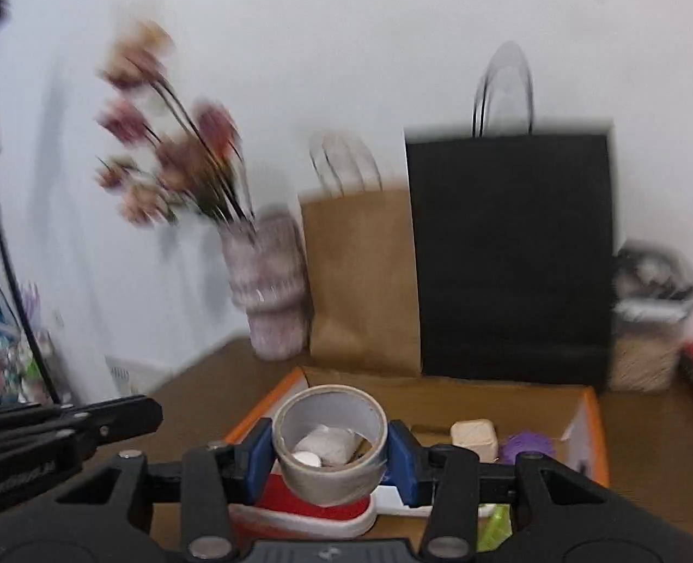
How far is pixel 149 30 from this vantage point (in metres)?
0.37

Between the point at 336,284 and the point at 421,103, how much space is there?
309 mm

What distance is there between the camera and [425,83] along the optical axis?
52.8 cm

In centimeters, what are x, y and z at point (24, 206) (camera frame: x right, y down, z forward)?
(-132.5, -36.4, 127.7)

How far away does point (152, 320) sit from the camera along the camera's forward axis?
40.60 inches

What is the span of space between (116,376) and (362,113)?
48.48 inches

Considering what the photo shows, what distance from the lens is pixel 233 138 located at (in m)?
0.47

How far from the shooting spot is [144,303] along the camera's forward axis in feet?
3.36

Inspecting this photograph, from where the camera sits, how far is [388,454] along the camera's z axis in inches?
4.82

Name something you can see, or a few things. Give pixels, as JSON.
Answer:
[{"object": "beige block", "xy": [475, 439]}, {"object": "tape roll", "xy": [330, 452]}]

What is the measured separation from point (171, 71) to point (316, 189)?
1.434 ft

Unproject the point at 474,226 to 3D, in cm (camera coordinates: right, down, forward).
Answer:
(15.1, -6.7, 46.5)

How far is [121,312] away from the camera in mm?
1101

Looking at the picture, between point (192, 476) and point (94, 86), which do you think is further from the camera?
point (94, 86)

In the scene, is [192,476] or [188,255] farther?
[188,255]

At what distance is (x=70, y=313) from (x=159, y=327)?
629mm

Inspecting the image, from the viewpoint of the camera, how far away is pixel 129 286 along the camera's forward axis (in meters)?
1.03

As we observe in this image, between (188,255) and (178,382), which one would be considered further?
(188,255)
